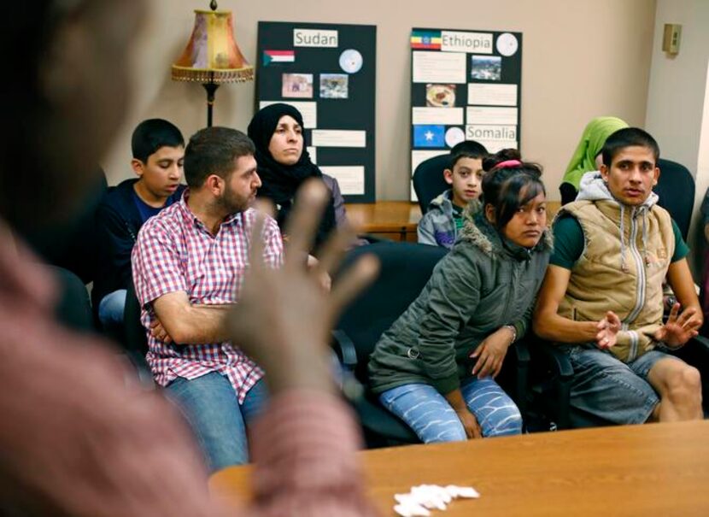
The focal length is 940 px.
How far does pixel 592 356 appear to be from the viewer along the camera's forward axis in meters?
3.27

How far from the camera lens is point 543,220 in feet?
10.4

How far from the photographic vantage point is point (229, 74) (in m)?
5.01

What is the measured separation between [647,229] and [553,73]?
2.51m

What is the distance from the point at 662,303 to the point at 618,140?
0.63 m

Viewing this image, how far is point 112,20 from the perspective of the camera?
1.59ft

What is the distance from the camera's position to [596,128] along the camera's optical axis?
459 centimetres

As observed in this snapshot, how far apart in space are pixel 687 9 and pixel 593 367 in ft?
10.2

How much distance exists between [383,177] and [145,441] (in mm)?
5138

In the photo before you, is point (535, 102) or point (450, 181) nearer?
point (450, 181)

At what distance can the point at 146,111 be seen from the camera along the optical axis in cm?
516

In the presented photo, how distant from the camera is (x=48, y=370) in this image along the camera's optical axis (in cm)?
44

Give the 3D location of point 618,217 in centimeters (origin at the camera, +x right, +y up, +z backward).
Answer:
(97, 15, -345)

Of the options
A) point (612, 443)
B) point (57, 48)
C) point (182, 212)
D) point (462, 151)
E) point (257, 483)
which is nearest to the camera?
point (57, 48)

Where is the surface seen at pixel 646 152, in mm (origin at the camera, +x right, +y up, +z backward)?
(1087, 395, -3506)

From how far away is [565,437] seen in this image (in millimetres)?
2238

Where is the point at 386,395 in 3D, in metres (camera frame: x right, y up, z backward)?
(0.10, -0.44, -3.05)

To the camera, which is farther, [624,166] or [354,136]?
[354,136]

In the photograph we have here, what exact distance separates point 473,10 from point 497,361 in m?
3.05

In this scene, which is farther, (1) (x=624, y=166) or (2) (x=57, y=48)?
(1) (x=624, y=166)

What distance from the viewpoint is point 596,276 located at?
3.39m

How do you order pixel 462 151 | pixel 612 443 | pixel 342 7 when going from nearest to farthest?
pixel 612 443 < pixel 462 151 < pixel 342 7

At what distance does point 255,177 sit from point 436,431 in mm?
1071
